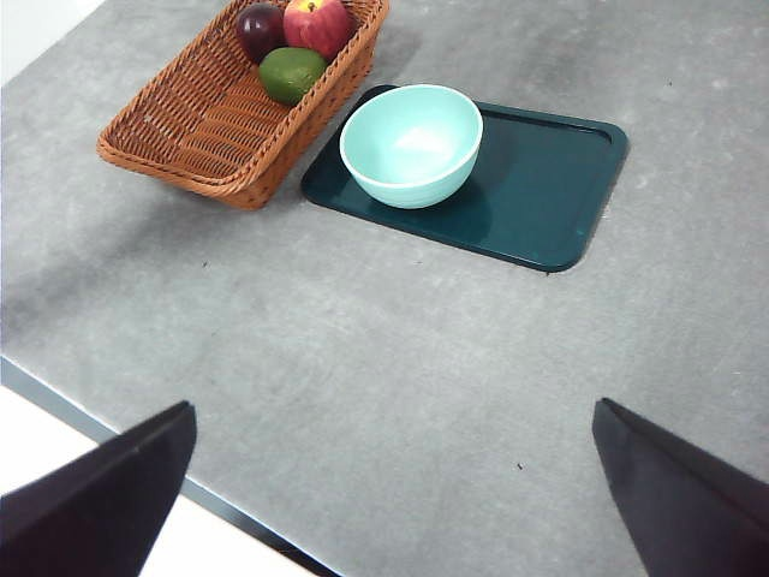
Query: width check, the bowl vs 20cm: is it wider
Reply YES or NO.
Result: NO
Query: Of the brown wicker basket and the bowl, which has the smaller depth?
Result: bowl
